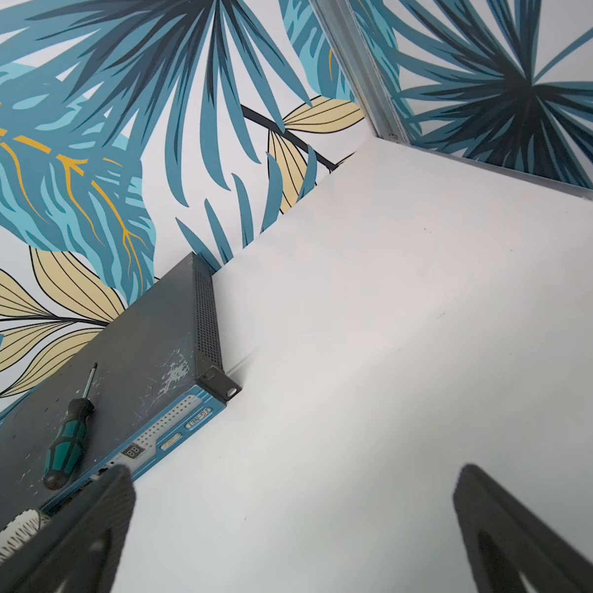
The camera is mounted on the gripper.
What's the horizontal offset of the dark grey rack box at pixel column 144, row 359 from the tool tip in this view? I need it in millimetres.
180 mm to the left, roughly.

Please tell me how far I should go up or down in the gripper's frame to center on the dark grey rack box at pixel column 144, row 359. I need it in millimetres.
The up/down move of the end effector in its own frame that lines it up with the dark grey rack box at pixel column 144, row 359 is 158 mm down.

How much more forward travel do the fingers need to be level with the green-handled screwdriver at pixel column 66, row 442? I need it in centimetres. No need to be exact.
17 cm in the pointing direction.

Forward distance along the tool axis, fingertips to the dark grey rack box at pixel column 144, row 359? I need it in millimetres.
Still 260 mm.

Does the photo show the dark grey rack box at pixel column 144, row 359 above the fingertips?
Yes.

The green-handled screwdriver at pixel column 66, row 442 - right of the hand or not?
no

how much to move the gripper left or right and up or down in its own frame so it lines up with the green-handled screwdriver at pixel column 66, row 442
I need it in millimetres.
The gripper should go 226 mm to the left and 185 mm down.

